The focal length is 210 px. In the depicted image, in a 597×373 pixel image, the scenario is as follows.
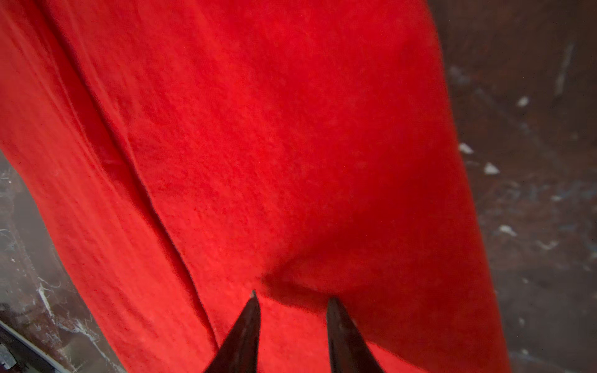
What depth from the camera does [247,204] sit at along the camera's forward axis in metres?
0.092

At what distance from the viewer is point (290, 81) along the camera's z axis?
0.235 ft

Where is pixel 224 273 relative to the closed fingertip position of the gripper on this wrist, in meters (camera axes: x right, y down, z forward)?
(-0.034, -0.009, 0.013)

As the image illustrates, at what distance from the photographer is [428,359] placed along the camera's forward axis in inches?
3.35

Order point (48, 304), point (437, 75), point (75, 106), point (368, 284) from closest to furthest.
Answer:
point (437, 75), point (368, 284), point (75, 106), point (48, 304)

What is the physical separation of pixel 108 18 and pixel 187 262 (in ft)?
0.365

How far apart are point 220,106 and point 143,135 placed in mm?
45

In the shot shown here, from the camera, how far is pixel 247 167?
8.7 centimetres

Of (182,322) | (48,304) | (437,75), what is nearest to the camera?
(437,75)

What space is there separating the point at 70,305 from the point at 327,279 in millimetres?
268

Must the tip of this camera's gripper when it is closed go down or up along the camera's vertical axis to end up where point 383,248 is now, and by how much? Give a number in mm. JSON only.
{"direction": "up", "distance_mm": 29}

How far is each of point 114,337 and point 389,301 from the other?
0.746 feet

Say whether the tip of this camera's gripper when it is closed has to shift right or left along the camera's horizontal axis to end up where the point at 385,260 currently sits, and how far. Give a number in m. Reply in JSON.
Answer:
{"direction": "right", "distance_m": 0.037}

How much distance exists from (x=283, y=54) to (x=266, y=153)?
32mm

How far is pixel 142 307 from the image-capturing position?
5.92 inches

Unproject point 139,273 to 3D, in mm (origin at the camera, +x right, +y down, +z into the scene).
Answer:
(-100, 53, 138)

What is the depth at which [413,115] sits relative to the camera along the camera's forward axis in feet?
0.211

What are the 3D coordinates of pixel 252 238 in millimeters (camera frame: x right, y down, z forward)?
(-18, 22, 96)

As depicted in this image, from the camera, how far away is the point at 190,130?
0.090m

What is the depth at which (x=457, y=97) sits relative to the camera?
6.1 cm

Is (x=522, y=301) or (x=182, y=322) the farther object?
(x=182, y=322)

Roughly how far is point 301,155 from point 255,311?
61mm

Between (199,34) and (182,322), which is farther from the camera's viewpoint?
(182,322)

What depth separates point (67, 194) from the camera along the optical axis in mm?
142

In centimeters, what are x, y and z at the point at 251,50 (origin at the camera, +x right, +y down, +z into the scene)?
(-1.4, -4.4, 7.2)

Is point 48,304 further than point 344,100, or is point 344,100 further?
point 48,304

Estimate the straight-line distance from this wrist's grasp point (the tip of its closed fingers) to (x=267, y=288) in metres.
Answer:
0.013
